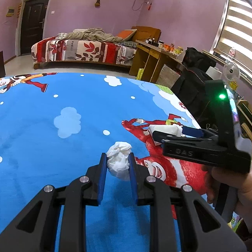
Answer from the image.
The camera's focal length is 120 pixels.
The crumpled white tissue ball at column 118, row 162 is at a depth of 0.116 m.
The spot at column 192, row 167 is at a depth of 0.212 m.
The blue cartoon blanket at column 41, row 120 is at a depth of 0.189 m.
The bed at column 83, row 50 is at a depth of 1.622 m.
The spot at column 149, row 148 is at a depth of 0.219 m.
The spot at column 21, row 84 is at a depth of 0.248 m.
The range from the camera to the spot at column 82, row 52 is 1.638 m.
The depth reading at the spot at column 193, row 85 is 0.759 m.
